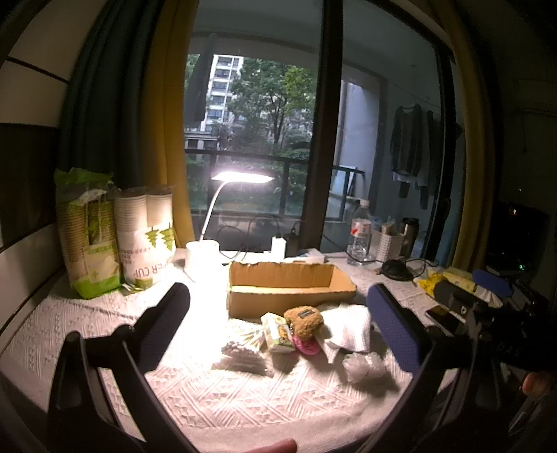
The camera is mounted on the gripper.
Q: Would you say the open cardboard box @ x=292, y=285 lies more than 85 centimeters from where the camera is?
A: No
Q: Estimate the distance that separates the white textured cloth @ x=348, y=329 and the brown plush toy @ x=304, y=320.
A: ~8.9 centimeters
Q: What distance is the white textured cloth @ x=348, y=329 from the camera at?
A: Maybe 32.8 centimeters.
Q: What's the depth of the phone @ x=445, y=319 in this frame?
A: The phone @ x=445, y=319 sits about 36.5 centimeters away.
